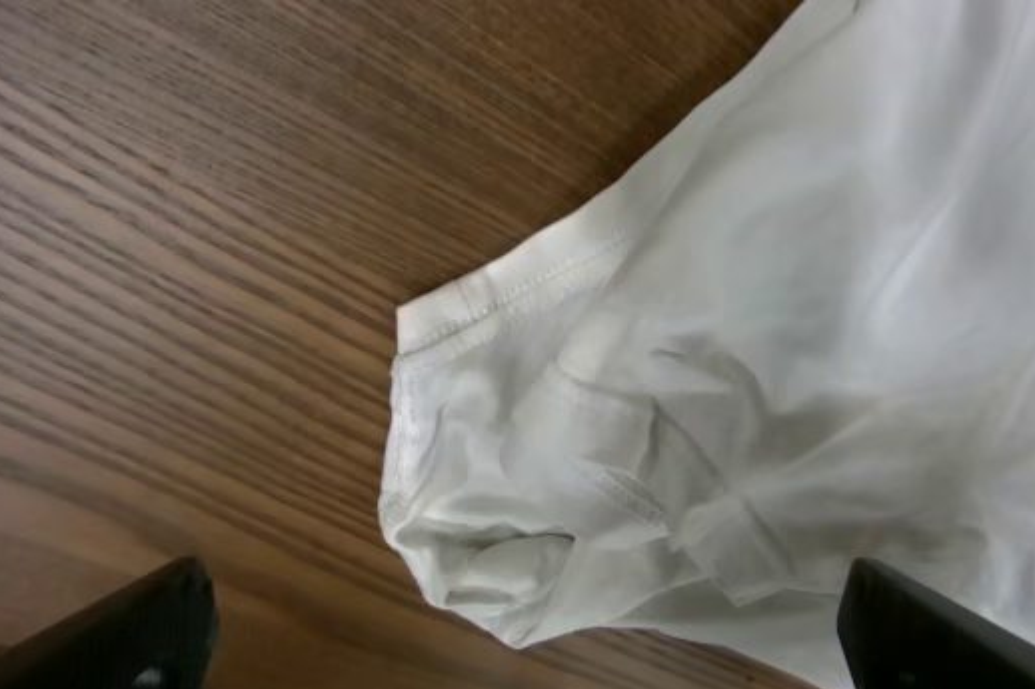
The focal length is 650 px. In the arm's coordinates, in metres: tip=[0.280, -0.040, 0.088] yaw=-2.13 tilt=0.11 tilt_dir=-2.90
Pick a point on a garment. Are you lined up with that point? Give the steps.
Garment: at (808, 366)
Going straight down, the gripper lands at: (503, 299)
Offset right in the picture ≈ 0.091 m
Offset up in the picture ≈ -0.022 m
Picture right, in the arm's axes = (cos(yaw), sin(yaw)) = (cos(-2.13), sin(-2.13)) = (-0.531, -0.848)
Picture up, in the arm's axes = (-sin(yaw), cos(yaw)) = (0.848, -0.531)
Move = offset right · picture right + offset up · picture up = 0.091 · (-0.531, -0.848) + (-0.022) · (0.848, -0.531) = (-0.067, -0.065) m
Target = tip + move = (0.280, -0.040) + (-0.067, -0.065) = (0.213, -0.105) m
Distance to move = √((-0.067)² + (-0.065)²) = 0.093 m
Lined up (within 0.02 m)? 0.093 ≥ 0.02, so no
